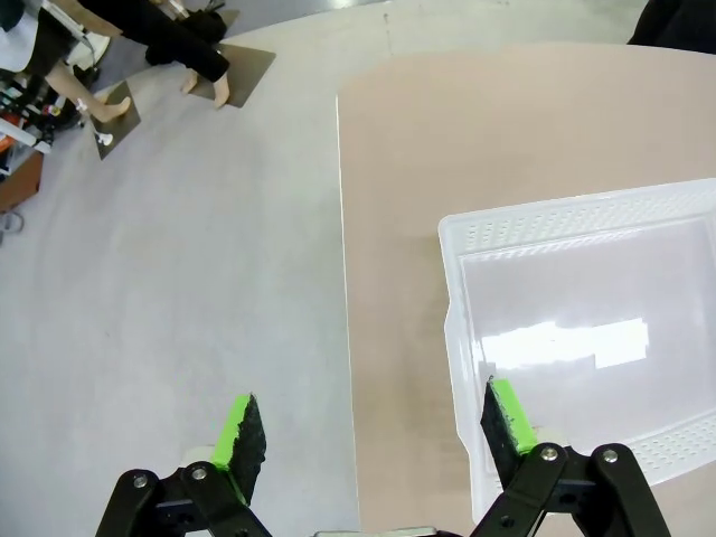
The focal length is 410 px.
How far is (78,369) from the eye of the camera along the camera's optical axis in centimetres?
140.6

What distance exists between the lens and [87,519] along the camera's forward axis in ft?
4.252

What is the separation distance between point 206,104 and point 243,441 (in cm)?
160.6

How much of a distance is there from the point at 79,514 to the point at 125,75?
2106 mm

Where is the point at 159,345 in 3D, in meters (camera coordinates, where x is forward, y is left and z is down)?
(1.325, 0.713, 0.255)

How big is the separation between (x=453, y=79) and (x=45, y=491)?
7.621 ft

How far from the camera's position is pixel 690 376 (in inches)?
10.39

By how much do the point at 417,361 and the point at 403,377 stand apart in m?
0.018

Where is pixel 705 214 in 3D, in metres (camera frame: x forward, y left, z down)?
(0.275, -0.323, -0.056)

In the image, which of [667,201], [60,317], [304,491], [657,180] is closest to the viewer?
[667,201]

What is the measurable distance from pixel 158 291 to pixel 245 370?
0.459 metres

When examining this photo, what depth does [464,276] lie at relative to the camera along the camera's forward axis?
0.322 m

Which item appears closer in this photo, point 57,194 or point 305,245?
point 305,245

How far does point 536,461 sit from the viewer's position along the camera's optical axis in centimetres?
9.2

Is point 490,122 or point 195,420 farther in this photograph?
point 195,420

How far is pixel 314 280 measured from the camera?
122.5 cm

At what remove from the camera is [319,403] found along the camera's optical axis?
116.8 centimetres

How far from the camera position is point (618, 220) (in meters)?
0.278

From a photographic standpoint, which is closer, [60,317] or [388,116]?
[388,116]

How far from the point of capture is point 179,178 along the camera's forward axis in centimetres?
140.5

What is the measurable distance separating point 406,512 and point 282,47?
158.3cm

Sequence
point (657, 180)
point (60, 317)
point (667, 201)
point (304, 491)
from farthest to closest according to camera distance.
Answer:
point (60, 317) → point (304, 491) → point (657, 180) → point (667, 201)

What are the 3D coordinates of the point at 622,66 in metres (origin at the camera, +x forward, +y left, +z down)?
(0.311, -0.269, -0.211)
